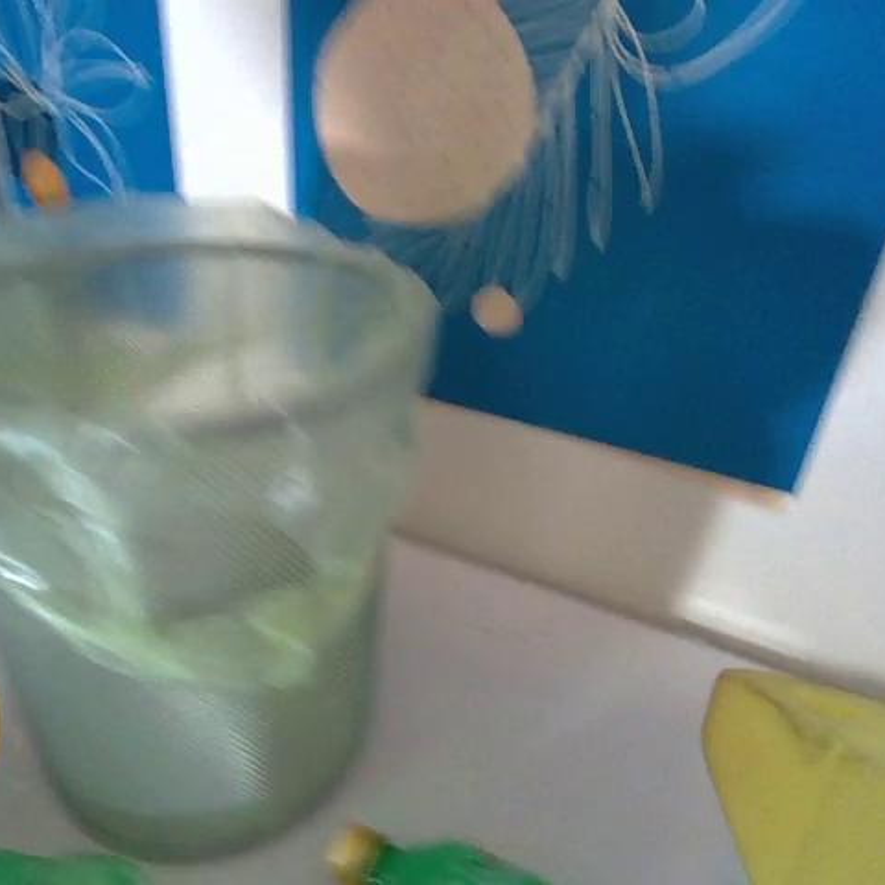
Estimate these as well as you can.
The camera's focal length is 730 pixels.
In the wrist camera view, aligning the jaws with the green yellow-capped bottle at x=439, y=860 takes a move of 0.044 meters to the right and 0.264 meters down.
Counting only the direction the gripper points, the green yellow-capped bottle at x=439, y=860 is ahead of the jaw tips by 0.151 meters.
